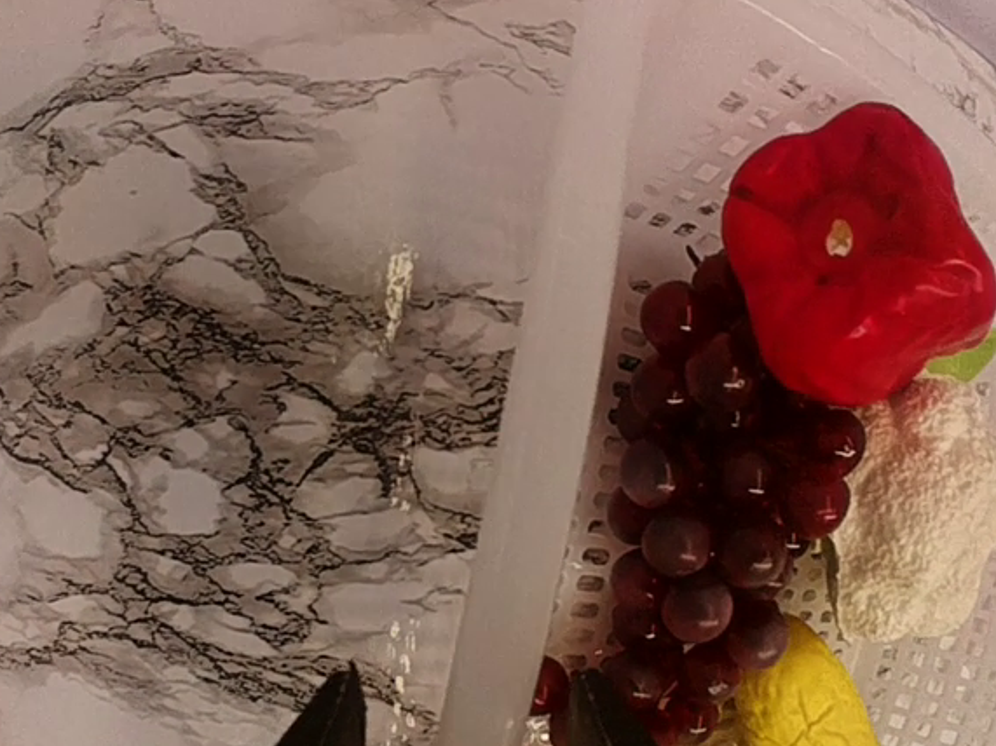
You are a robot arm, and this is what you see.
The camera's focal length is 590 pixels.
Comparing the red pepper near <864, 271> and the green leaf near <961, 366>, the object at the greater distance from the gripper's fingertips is the green leaf.
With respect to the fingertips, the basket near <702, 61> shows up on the right side of the frame.
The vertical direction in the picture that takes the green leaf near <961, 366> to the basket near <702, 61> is up.
